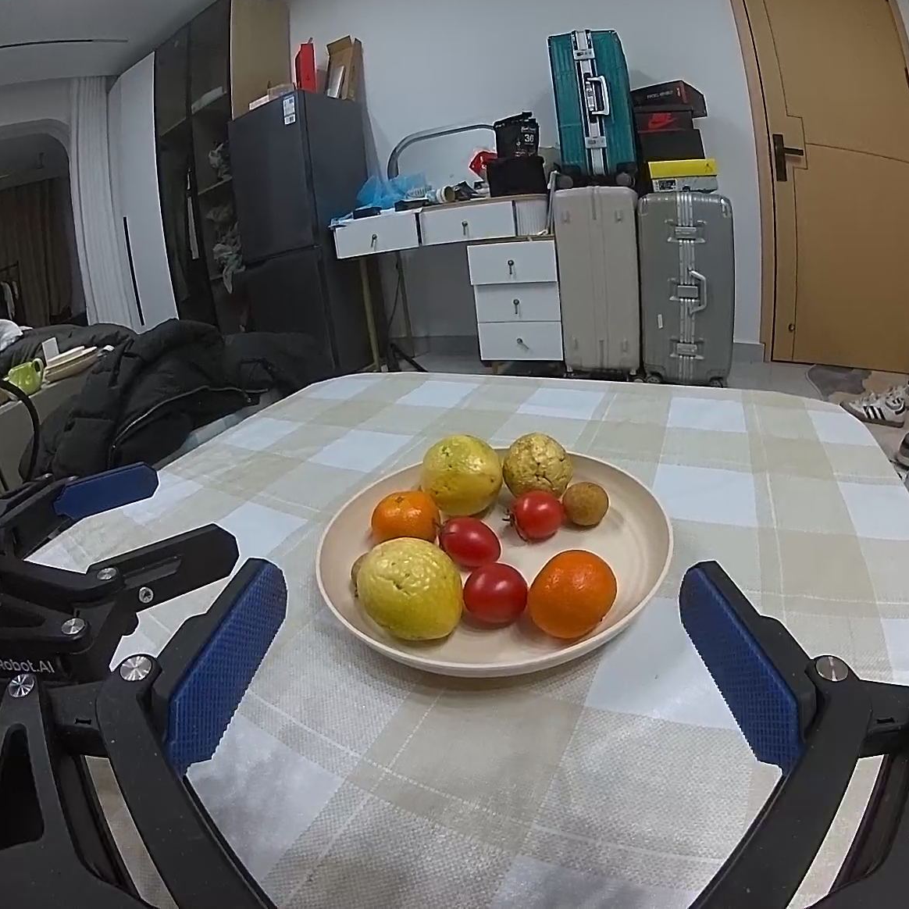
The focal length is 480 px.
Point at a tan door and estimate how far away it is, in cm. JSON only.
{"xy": [843, 158], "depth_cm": 155.3}
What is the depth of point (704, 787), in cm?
13.4
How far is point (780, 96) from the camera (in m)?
1.54
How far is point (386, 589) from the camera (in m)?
0.21
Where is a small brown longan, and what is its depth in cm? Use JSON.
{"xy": [585, 504], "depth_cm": 29.8}
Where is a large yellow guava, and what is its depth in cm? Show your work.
Pixel: (410, 597)
Edge pixels: (354, 592), (462, 587)
Apparent size = √((462 − 354)² + (592 − 587)²) = 108 px
Actual size ≈ 5.2 cm
Depth = focal length × actual size ÷ apparent size = 480 × 5.2 ÷ 108 = 23.1 cm
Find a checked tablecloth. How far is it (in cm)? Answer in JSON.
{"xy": [733, 457], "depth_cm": 37.5}
